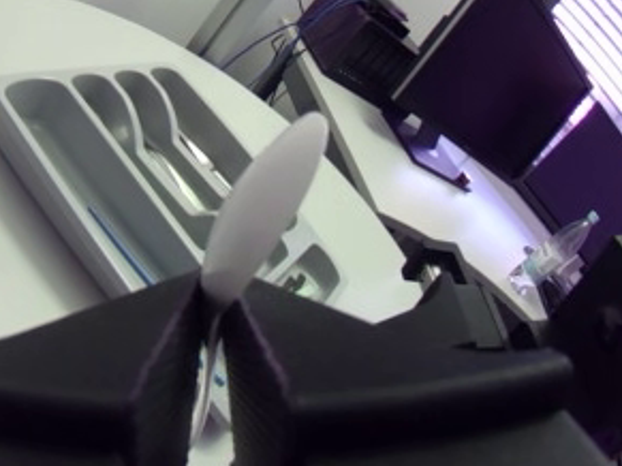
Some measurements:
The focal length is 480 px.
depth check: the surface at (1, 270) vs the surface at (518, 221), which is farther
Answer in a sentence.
The farther one is the surface at (518, 221).
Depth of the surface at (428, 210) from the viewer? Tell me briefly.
Somewhere near 1094 mm.
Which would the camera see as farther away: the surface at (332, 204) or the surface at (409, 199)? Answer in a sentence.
That would be the surface at (409, 199).
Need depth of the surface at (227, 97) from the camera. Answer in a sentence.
It's 758 mm away.
